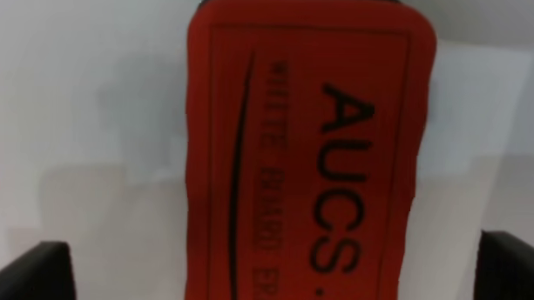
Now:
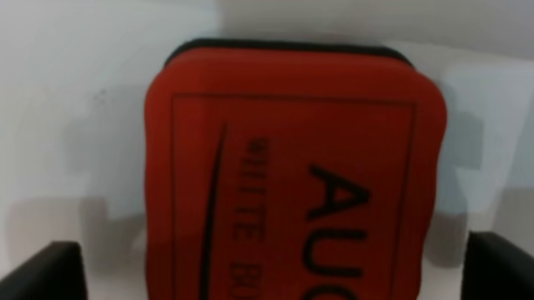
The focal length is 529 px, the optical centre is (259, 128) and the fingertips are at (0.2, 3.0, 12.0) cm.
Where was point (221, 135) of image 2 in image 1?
[250, 59]
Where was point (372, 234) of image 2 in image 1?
[375, 144]
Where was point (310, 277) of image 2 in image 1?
[324, 182]
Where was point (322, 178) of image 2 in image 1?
[333, 96]
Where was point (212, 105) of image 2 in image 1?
[242, 34]
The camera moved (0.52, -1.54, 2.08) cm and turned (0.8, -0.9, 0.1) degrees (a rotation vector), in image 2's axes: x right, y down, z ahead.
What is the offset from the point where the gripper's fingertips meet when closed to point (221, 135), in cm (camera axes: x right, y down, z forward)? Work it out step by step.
Match in image 1: (250, 59)
Lens distortion: small
Corrected for the turn = (250, 59) rotated by (-0.8, 0.9, -0.1) degrees = (258, 67)
Shift in y = 67 − 135 = -68 px
Pixels from centre = 67 − 128 = -61 px
Depth = (focal length × move down − pixels from centre × move ahead) / shift = (529 × (-1.54) − (-61) × 2.08) / (-68) = (-814.66 − (-126.88)) / (-68) = -687.78 / (-68) = 10.1 cm
Right of the camera = (x − centre x) × depth / focal length = (221 − 259) × 10.1 / 529 = -0.7 cm
Down from the camera = (y − centre y) × depth / focal length = (135 − 128) × 10.1 / 529 = 0.1 cm
Offset = (right, down, depth) − fingertips = (-0.7, 0.1, 10.1) − (0.2, 3.0, 12.0) = (-0.9, -2.9, -1.9) cm
Between the fingers? no
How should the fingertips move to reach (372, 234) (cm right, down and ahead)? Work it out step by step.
Match in image 1: (375, 144)
Lens distortion: small
Corrected for the turn = (375, 144) rotated by (-0.8, 0.9, -0.1) degrees = (384, 151)
Shift in y = 151 − 234 = -83 px
Pixels from centre = 151 − 128 = 23 px
Depth = (focal length × move down − pixels from centre × move ahead) / shift = (529 × (-1.54) − 23 × 2.08) / (-83) = (-814.66 − 47.84) / (-83) = -862.5 / (-83) = 10.4 cm
Right of the camera = (x − centre x) × depth / focal length = (372 − 259) × 10.4 / 529 = 2.2 cm
Down from the camera = (y − centre y) × depth / focal length = (234 − 128) × 10.4 / 529 = 2.1 cm
Offset = (right, down, depth) − fingertips = (2.2, 2.1, 10.4) − (0.2, 3.0, 12.0) = (2.0, -0.9, -1.6) cm
Between the fingers? maybe
